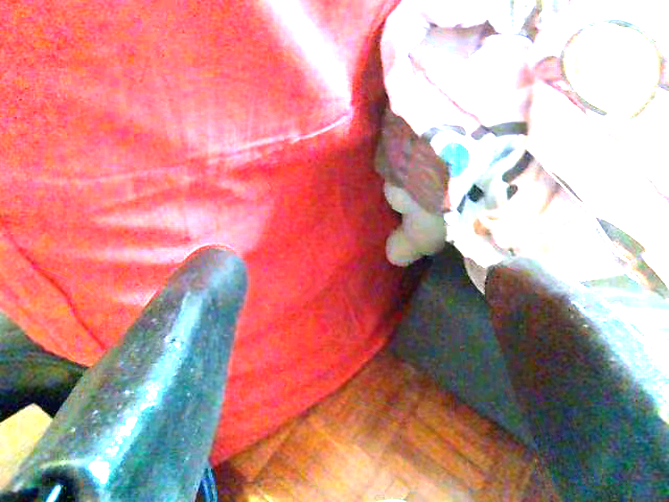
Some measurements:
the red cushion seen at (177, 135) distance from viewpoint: 21.3cm.
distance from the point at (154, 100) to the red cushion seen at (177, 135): 2.6cm.
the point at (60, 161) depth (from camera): 18.7cm.
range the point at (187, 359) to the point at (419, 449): 60.2cm.
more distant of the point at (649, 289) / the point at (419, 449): The point at (419, 449).
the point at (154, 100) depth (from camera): 18.9cm.
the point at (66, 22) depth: 14.4cm.
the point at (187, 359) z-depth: 6.5cm.
